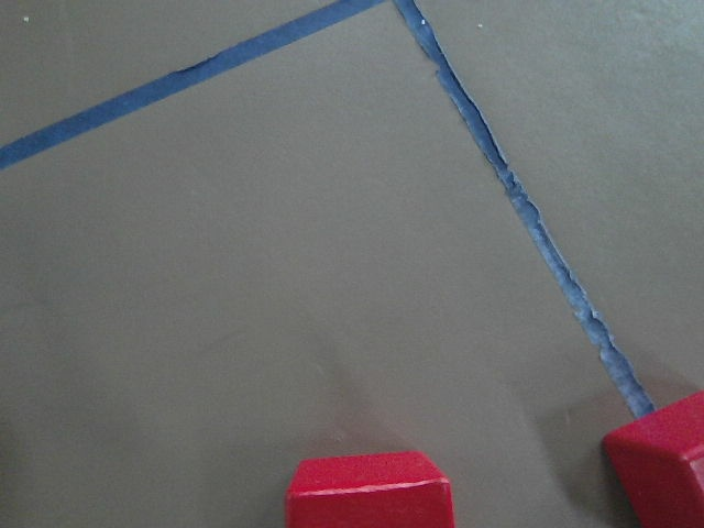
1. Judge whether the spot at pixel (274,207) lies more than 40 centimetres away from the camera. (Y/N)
N
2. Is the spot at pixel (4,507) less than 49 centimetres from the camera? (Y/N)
Y
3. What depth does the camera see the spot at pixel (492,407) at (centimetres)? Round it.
21 centimetres
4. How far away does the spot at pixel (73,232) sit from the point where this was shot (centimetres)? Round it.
22 centimetres
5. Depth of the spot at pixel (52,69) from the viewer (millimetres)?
232 millimetres
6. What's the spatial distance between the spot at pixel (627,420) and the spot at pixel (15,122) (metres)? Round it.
0.29 metres
